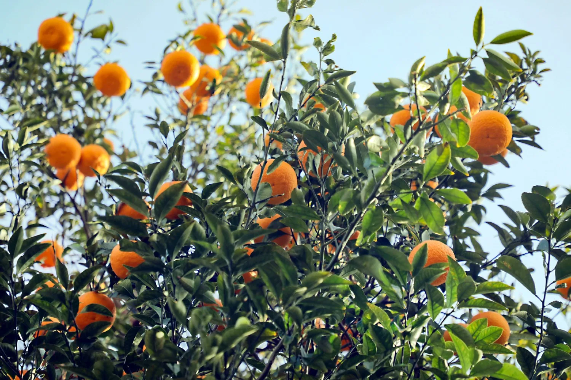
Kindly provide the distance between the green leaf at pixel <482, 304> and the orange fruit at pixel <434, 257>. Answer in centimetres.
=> 14.2 centimetres.
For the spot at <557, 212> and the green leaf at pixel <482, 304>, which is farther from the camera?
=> The spot at <557, 212>.
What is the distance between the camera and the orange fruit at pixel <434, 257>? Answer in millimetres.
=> 1188 millimetres.
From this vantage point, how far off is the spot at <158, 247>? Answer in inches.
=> 40.8 inches.
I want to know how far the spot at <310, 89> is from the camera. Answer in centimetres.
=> 127.8 centimetres.
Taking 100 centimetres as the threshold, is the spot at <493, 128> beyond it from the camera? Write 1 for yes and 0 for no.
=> 1
